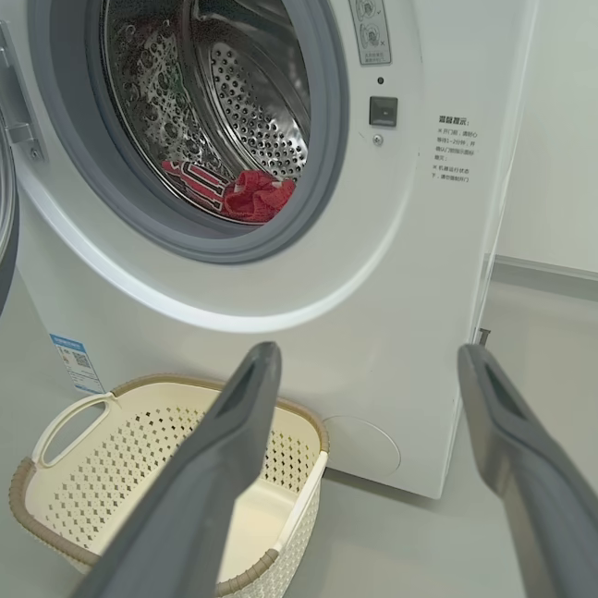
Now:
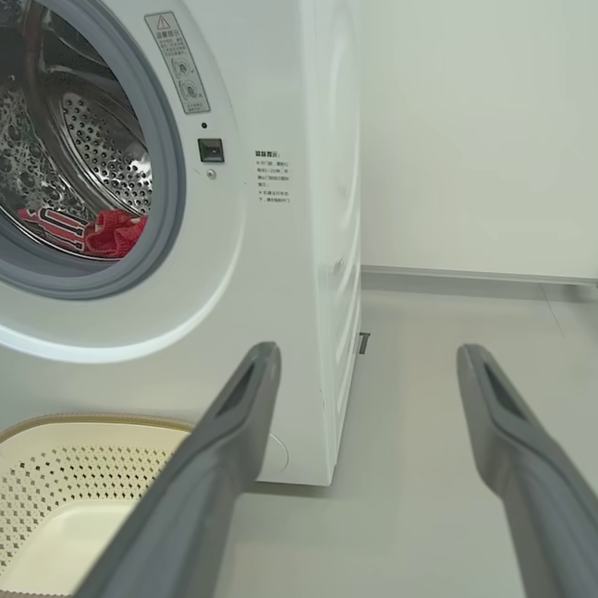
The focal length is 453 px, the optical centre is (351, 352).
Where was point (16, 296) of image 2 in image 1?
[151, 250]
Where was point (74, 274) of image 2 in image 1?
[210, 235]
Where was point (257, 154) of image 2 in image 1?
[441, 120]
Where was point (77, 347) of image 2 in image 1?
[202, 310]
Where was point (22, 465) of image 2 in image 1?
[137, 418]
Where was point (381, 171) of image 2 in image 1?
[532, 151]
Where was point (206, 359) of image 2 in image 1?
[333, 344]
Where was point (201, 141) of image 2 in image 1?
[374, 100]
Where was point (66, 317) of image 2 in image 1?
[196, 278]
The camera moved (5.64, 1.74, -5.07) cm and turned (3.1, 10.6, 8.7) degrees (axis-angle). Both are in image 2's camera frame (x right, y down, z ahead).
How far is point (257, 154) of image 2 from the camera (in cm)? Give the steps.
In image 1: (441, 120)
Lens distortion: small
Corrected for the turn = (441, 120) rotated by (-3.1, -10.6, -8.7) degrees = (322, 148)
Parallax in x = 322 - 257 = 65 px
Pixels from centre = 322 - 351 = -29 px
Depth = (focal length * move right - pixels from centre * move ahead) / parallax = (453 * 5.64 - (-29) * (-5.07)) / 65 = (2554.92 - 147.03) / 65 = 2407.89 / 65 = 37.0 cm
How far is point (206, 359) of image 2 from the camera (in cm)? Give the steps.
In image 1: (333, 344)
Lens distortion: small
Corrected for the turn = (333, 344) rotated by (-3.1, -10.6, -8.7) degrees = (249, 378)
Parallax in x = 249 - 206 = 43 px
Pixels from centre = 249 - 351 = -102 px
Depth = (focal length * move right - pixels from centre * move ahead) / parallax = (453 * 5.64 - (-102) * (-5.07)) / 43 = (2554.92 - 517.14) / 43 = 2037.78 / 43 = 47.4 cm
